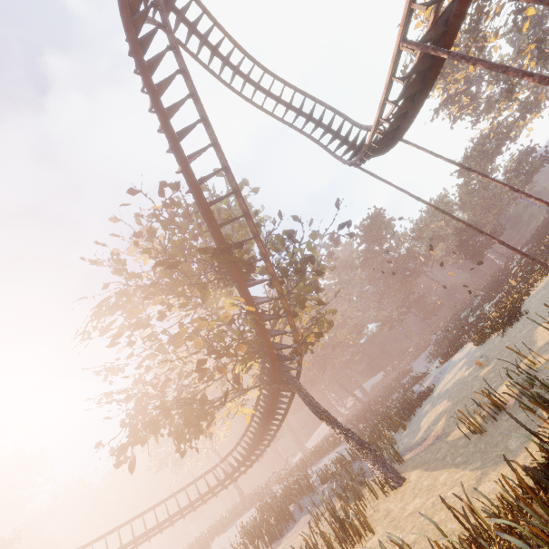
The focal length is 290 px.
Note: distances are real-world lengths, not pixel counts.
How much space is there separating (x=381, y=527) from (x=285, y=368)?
6960mm

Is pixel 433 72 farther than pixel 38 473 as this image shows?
No

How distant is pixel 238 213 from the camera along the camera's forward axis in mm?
17607

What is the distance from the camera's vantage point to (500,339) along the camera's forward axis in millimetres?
18395

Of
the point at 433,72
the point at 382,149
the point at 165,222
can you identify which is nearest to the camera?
the point at 433,72

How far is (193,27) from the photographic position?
16.5 meters

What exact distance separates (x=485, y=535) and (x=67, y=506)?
9365cm

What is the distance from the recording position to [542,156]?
2163 inches

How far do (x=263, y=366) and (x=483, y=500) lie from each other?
33.6 ft

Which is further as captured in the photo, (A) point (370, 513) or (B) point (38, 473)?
(B) point (38, 473)

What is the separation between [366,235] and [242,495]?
56284 millimetres

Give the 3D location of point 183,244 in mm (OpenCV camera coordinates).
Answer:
(-5434, -1764, 17210)

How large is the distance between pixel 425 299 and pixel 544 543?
67.3 meters

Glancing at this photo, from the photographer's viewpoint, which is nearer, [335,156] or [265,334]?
[265,334]

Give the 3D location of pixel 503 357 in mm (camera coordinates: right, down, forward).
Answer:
(12079, 4440, 15579)

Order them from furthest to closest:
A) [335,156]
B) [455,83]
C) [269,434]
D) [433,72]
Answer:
1. [455,83]
2. [269,434]
3. [335,156]
4. [433,72]

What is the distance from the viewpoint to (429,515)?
349 inches

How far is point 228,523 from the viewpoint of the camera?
34.6m

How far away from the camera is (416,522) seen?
9014 millimetres

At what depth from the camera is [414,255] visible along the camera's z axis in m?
61.0

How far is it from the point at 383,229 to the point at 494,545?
61.9 meters

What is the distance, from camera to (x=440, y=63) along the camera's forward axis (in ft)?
28.2

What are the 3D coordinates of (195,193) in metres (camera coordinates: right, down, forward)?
(-2.96, -3.00, 10.82)
